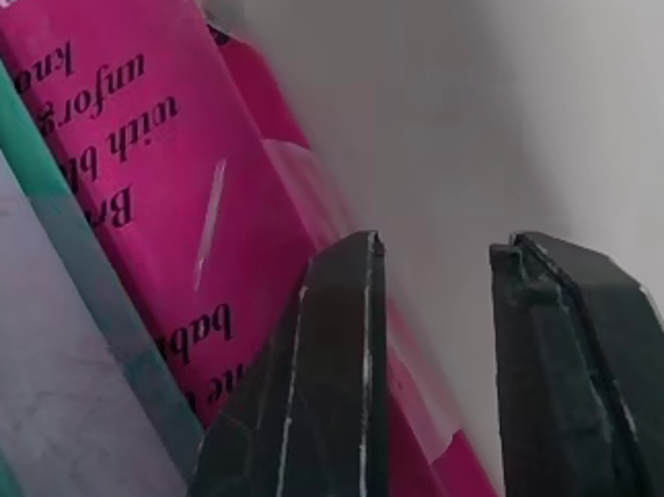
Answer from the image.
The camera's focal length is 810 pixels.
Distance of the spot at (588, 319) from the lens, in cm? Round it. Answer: About 7 cm.
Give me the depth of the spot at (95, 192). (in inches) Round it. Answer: About 4 in.
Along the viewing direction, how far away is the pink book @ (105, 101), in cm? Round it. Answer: About 11 cm.
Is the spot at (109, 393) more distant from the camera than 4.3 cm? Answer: Yes.
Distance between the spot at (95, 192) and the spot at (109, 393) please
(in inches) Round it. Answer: About 1 in.
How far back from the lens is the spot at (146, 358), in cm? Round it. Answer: About 10 cm.
